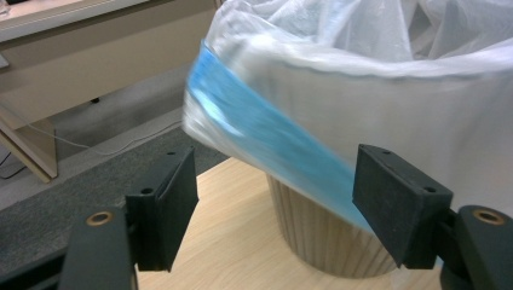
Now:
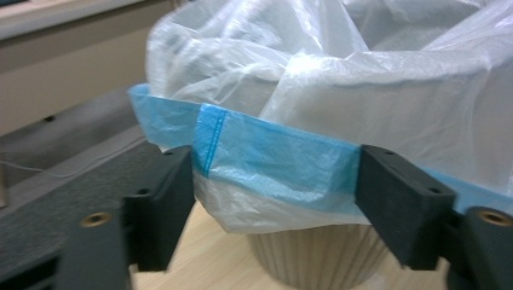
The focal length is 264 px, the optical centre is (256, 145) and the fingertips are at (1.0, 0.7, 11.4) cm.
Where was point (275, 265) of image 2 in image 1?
[303, 248]
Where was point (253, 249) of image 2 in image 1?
[282, 231]
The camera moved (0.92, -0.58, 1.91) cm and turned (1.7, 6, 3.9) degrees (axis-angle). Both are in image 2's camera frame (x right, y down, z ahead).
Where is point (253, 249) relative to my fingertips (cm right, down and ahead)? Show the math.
Match in image 1: (282, 231)
Lens distortion: small
Without the rotation = (282, 231) rotated by (-1.7, -6, -3.9) degrees = (260, 238)
Disparity in y = 238 - 249 = -11 px
Pixels from centre = 238 - 145 = 93 px
Depth = (focal length × move down - pixels from centre × move ahead) / disparity = (264 × (-0.58) - 93 × 1.91) / (-11) = (-153.12 - 177.63) / (-11) = -330.75 / (-11) = 30.1 cm
Right of the camera = (x - centre x) × depth / focal length = (253 - 256) × 30.1 / 264 = -0.3 cm
Down from the camera = (y - centre y) × depth / focal length = (249 - 145) × 30.1 / 264 = 11.9 cm
From the fingertips = (right, down, depth) - fingertips = (-0.3, 11.9, 30.1) - (1.0, 0.7, 11.4) = (-1.3, 11.2, 18.7) cm
Between the fingers? no
